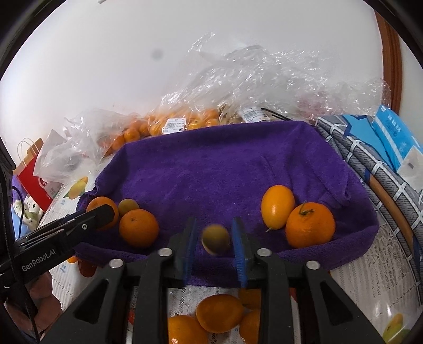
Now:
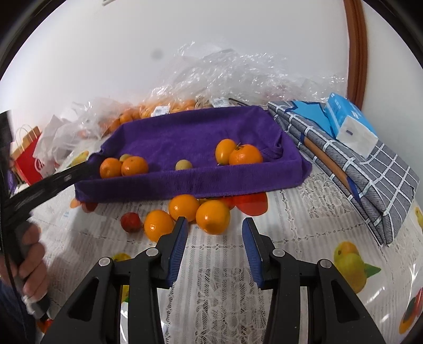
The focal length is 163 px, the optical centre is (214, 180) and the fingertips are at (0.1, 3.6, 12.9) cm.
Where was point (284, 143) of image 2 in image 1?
[354, 190]
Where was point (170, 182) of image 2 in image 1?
[199, 272]
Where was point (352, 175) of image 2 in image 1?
[419, 236]
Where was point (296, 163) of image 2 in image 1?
[373, 231]
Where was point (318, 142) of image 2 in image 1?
[389, 188]
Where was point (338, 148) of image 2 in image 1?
[410, 198]
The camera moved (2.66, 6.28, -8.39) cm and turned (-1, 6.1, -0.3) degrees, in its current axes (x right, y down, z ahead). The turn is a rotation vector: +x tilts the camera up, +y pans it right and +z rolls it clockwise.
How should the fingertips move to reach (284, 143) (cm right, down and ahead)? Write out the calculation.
Match in image 1: (354, 190)
Lens distortion: too large to triangulate
Estimated depth ≈ 22.0 cm
Right of the camera ≈ 10.3 cm
Down from the camera ≈ -5.5 cm
From the fingertips = (right, down, depth) - fingertips = (10.3, -5.5, 22.0) - (0.1, 3.6, 12.9) = (10.2, -9.1, 9.1) cm
Would closing now pinch that exact spot? no
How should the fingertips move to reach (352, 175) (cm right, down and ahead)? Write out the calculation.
Match in image 1: (419, 236)
Lens distortion: too large to triangulate
Estimated depth ≈ 15.3 cm
Right of the camera ≈ 17.6 cm
Down from the camera ≈ -0.6 cm
From the fingertips = (right, down, depth) - fingertips = (17.6, -0.6, 15.3) - (0.1, 3.6, 12.9) = (17.5, -4.2, 2.4) cm
Would closing now pinch that exact spot? no
